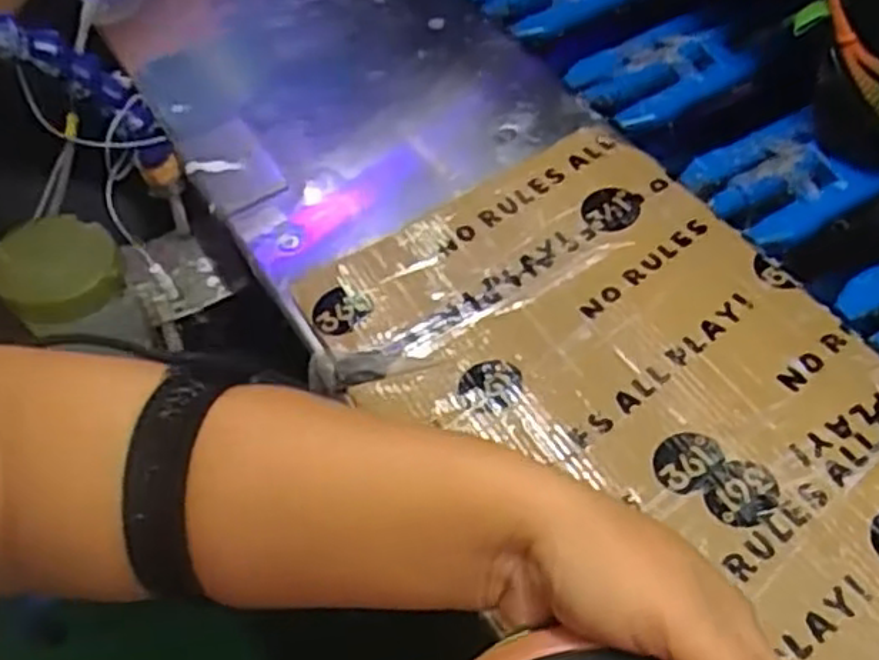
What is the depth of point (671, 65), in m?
0.614
